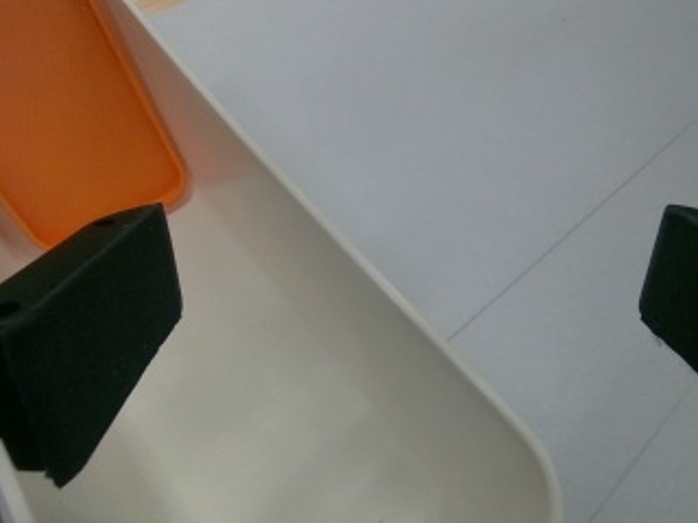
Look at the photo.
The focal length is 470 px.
Prompt: I need the actual distance from the case near 35,112 to point 313,147, not the on-screen one.
Response: 13.2cm.

Prompt: Is point 384,299 further away from the camera than the case near 35,112?
Response: No.

Prompt: Please report the distance between the lens and point 313,147.
Response: 27.6cm.

Prompt: Say the depth of point 219,277.
Response: 23.0cm.

Prompt: What's the depth to point 609,406?
Response: 20.7cm.

Prompt: Checking: how far is point 483,321 from my camera right now?
Response: 22.6cm.

Prompt: Camera-to-point 594,467 range?
Response: 19.4cm.

Prompt: how far away is point 400,467 from the camera in this shot
Response: 19.0cm.

